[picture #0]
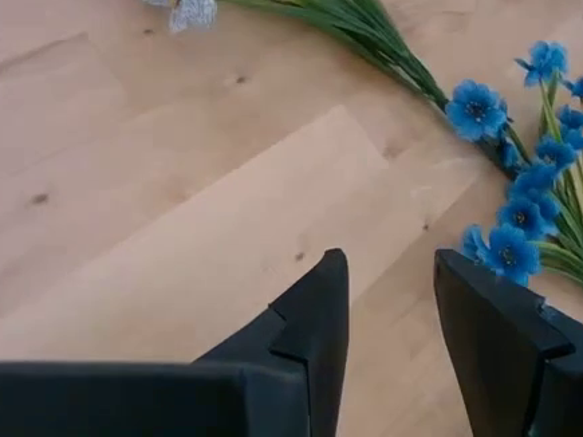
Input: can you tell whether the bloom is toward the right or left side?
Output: right
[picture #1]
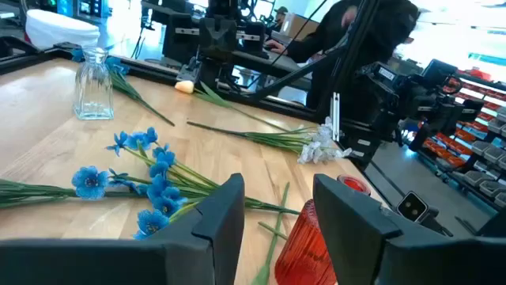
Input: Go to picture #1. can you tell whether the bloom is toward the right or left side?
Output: left
